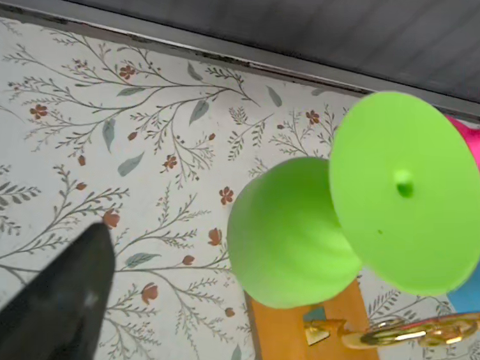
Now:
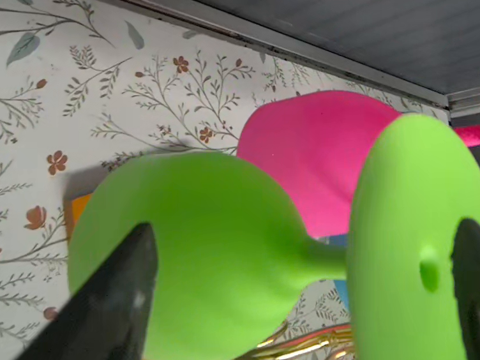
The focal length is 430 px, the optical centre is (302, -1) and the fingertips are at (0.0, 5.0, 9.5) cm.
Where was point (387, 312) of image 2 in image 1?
[360, 207]
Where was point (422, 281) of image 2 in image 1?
[399, 192]
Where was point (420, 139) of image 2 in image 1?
[391, 109]
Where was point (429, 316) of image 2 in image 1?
[405, 211]
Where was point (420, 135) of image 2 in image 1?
[391, 107]
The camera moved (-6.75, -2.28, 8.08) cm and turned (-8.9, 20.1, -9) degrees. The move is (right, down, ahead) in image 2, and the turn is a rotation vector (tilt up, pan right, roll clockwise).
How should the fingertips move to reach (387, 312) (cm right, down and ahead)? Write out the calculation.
Same point in image 1: (360, 207)
Lens distortion: small
Without the rotation = (360, 207) rotated by (8.9, -20.1, 9) degrees = (181, 128)
Parallax in x = 181 - 387 = -206 px
Pixels from centre = 181 - 302 = -121 px
Depth = (focal length × move right - pixels from centre × move ahead) / parallax = (430 × (-6.75) - (-121) × 8.08) / (-206) = (-2902.5 - (-977.68)) / (-206) = -1924.82 / (-206) = 9.3 cm
Right of the camera ≈ 1.8 cm
Down from the camera ≈ 6.4 cm
From the fingertips = (right, down, depth) - fingertips = (1.8, 6.4, 9.3) - (0.0, 5.0, 9.5) = (1.8, 1.4, -0.2) cm
Would the fingertips close on that exact spot? maybe
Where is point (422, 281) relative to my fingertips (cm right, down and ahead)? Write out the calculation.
Same point in image 1: (399, 192)
Lens distortion: small
Without the rotation = (399, 192) rotated by (8.9, -20.1, 9) degrees = (221, 116)
Parallax in x = 221 - 422 = -201 px
Pixels from centre = 221 - 302 = -81 px
Depth = (focal length × move right - pixels from centre × move ahead) / parallax = (430 × (-6.75) - (-81) × 8.08) / (-201) = (-2902.5 - (-654.48)) / (-201) = -2248.02 / (-201) = 11.2 cm
Right of the camera ≈ 3.1 cm
Down from the camera ≈ 6.9 cm
From the fingertips = (right, down, depth) - fingertips = (3.1, 6.9, 11.2) - (0.0, 5.0, 9.5) = (3.1, 1.9, 1.7) cm
Would the fingertips close on that exact spot? no
